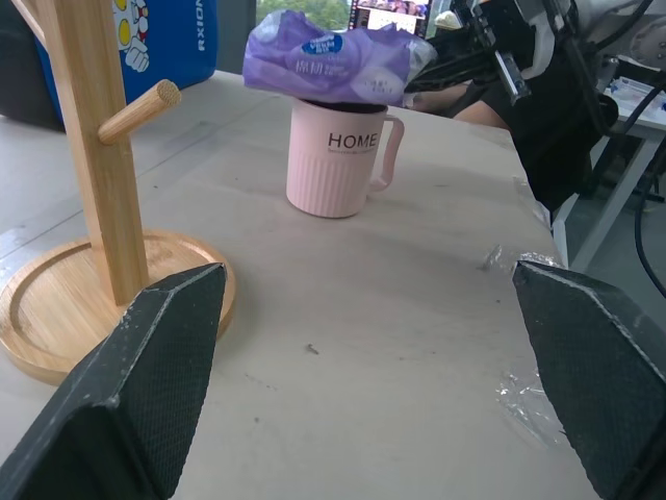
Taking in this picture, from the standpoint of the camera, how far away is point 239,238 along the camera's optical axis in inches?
12.44

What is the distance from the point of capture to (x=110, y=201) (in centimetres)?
19.4

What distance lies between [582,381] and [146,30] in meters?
0.58

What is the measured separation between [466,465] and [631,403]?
15.1 cm

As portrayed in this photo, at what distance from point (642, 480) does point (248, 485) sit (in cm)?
14.8

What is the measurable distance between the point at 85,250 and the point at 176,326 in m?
0.23

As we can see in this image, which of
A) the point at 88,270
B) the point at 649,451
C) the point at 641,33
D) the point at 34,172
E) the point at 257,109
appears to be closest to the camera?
the point at 649,451

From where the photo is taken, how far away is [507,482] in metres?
0.19

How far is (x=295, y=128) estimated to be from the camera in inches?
13.08

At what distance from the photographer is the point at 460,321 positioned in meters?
0.27

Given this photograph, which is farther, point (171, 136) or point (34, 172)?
point (171, 136)

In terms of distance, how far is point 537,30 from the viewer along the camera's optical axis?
292 mm

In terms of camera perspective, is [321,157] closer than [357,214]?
Yes

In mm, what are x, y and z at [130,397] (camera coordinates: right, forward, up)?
(-29, 58, -21)

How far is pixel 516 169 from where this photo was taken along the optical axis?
0.53 meters

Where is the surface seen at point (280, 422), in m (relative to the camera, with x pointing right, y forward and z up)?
(-0.025, 0.194, -0.082)

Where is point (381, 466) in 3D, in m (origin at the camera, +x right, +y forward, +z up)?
(0.022, 0.184, -0.098)

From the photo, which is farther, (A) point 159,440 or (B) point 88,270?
(B) point 88,270

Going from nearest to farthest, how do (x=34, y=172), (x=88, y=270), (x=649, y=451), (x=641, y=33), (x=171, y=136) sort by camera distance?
(x=649, y=451), (x=88, y=270), (x=641, y=33), (x=34, y=172), (x=171, y=136)

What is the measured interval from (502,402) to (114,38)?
0.846ft

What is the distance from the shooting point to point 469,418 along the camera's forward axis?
21.2cm

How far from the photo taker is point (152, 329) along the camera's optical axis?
6.6 cm

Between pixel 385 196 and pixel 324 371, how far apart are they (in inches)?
9.09
